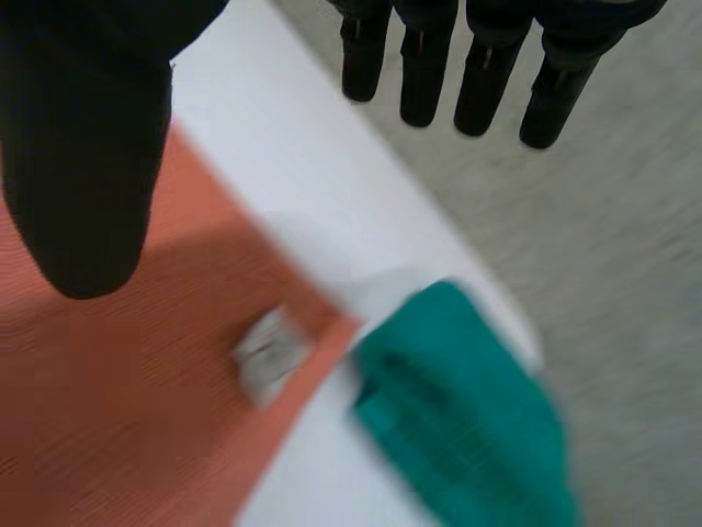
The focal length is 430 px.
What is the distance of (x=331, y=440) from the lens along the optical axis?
0.751 feet

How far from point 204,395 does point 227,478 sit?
0.119 feet

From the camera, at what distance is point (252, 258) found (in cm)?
26.4

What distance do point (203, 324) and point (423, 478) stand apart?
0.482 ft

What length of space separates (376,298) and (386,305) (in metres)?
0.010

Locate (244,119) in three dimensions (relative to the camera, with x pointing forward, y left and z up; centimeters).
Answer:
(35.0, 8.4, 11.4)

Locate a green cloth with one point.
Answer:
[472, 407]

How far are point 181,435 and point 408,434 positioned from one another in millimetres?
122

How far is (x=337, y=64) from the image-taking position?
61.9 cm

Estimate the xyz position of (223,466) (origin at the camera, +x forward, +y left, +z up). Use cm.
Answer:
(18.2, 5.2, -8.7)

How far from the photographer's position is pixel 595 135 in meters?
0.526

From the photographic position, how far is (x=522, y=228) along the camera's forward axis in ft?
1.964

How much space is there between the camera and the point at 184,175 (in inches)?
10.34

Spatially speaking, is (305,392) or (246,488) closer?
(246,488)

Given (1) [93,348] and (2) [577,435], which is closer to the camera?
(1) [93,348]

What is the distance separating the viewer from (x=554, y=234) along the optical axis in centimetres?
58.5

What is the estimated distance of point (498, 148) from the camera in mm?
575

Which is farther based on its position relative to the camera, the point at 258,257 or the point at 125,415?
the point at 258,257

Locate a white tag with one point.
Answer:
(265, 354)
